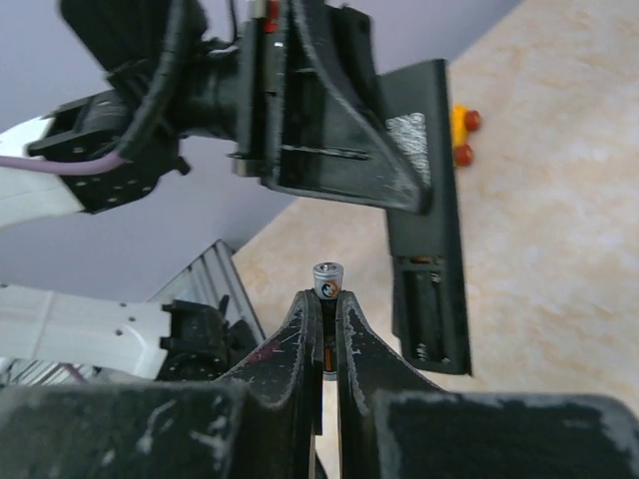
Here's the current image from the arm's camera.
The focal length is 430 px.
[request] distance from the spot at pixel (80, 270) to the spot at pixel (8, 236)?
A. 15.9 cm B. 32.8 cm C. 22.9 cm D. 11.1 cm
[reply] D
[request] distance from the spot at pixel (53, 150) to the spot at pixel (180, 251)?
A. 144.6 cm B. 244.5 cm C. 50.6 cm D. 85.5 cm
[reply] C
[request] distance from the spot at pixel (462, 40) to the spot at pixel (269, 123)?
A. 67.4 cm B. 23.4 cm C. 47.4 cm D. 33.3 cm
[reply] A
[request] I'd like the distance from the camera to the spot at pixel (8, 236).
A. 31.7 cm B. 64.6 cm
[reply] B
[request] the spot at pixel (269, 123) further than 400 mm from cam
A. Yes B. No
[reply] B
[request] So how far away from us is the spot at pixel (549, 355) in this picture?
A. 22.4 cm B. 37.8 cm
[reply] B
